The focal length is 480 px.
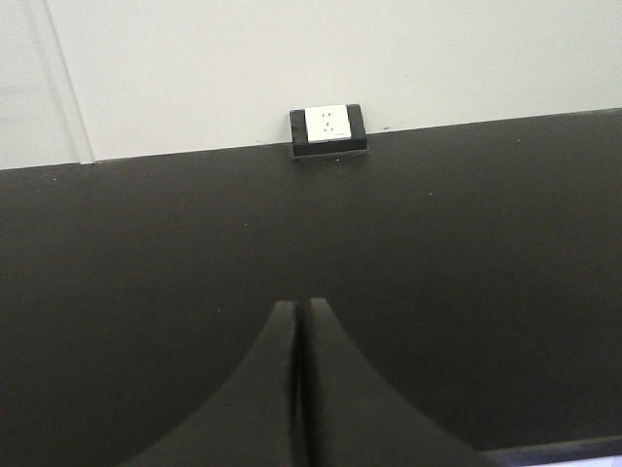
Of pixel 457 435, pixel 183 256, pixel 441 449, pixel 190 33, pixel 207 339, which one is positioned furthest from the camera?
pixel 190 33

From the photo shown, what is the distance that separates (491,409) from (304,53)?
0.715 m

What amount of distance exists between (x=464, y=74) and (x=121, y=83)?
666mm

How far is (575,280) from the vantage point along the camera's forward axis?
0.527 metres

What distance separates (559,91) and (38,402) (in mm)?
1023

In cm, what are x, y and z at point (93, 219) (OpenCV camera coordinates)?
(-32.4, 1.2, 76.4)

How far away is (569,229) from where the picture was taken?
61.9cm

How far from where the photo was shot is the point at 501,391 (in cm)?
40.6

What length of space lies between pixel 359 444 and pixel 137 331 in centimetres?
49.9

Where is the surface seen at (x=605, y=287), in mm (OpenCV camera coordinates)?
(326, 80, 512)

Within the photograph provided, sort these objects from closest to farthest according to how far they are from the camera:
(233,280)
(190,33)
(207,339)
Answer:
(207,339) → (233,280) → (190,33)

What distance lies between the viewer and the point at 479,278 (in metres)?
0.546

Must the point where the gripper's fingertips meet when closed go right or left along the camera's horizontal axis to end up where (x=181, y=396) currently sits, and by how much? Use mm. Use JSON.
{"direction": "left", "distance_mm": 106}

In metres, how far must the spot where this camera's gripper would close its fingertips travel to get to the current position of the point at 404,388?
0.333

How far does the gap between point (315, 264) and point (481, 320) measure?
0.205 m

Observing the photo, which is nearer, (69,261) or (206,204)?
(69,261)

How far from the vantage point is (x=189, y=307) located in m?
0.546

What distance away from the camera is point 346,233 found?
2.156 feet

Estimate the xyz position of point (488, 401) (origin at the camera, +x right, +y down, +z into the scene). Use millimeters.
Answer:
(157, 156, 399)

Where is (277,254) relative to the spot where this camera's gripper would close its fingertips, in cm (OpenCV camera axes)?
(-2.8, 2.5, 50.6)

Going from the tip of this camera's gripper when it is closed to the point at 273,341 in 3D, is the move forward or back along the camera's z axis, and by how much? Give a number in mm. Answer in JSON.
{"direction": "back", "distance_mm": 26}

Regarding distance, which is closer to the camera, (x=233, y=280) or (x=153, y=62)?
(x=233, y=280)

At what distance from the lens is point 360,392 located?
7.6cm

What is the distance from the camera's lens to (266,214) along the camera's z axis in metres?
0.726

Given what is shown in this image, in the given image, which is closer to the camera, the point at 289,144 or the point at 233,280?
the point at 233,280

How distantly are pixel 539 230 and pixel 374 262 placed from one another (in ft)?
0.733

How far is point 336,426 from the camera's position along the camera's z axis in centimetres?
6.6
